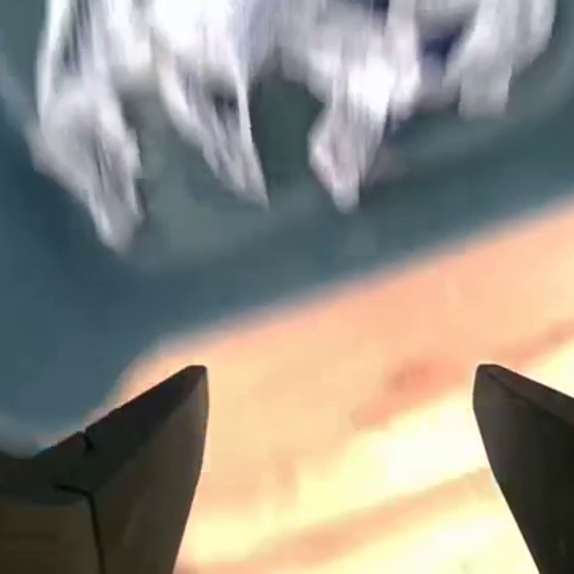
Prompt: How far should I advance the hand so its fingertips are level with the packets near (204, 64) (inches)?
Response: I'd say 2.7 inches.

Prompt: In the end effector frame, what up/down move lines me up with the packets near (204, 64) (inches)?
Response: Target offset 2.6 inches up.

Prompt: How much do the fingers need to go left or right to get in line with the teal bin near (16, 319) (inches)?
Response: 3.7 inches left or so.

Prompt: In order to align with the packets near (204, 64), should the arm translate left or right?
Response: left

